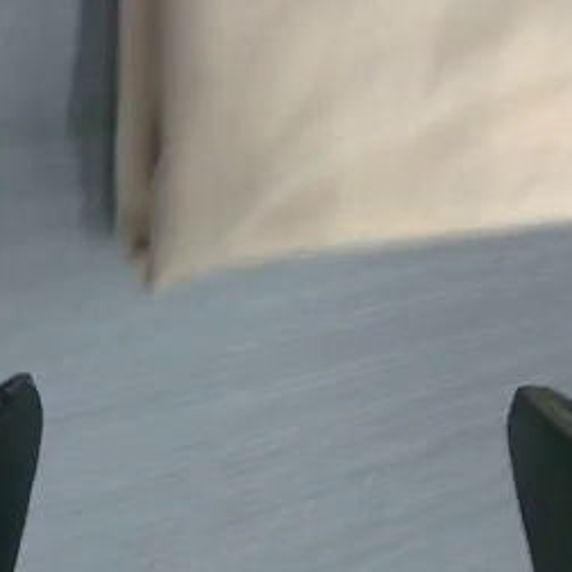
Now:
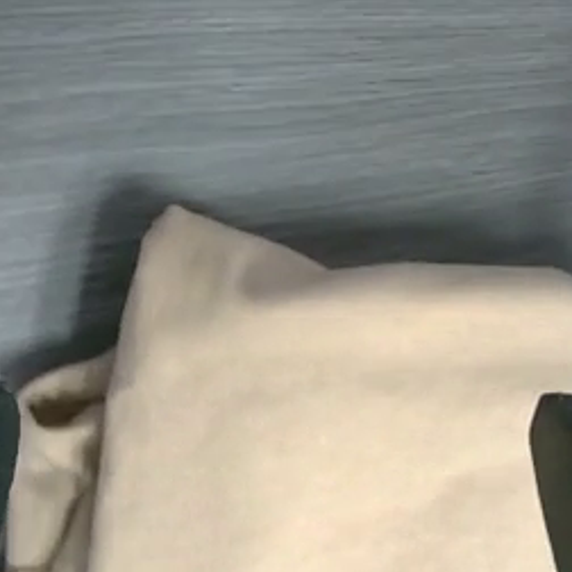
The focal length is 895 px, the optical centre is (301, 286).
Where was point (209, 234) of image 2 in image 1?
out of view
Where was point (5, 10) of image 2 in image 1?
out of view
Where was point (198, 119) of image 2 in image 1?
out of view
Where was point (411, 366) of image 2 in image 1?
out of view
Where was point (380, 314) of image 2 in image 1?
out of view
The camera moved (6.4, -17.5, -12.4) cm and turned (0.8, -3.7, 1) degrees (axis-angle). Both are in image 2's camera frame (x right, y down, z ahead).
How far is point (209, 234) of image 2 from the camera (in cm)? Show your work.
Same point in image 1: out of view, so can't triangulate
Depth by eye ~ 23.3 cm
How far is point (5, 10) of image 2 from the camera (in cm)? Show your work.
Same point in image 1: out of view, so can't triangulate
Depth by eye ~ 20.9 cm
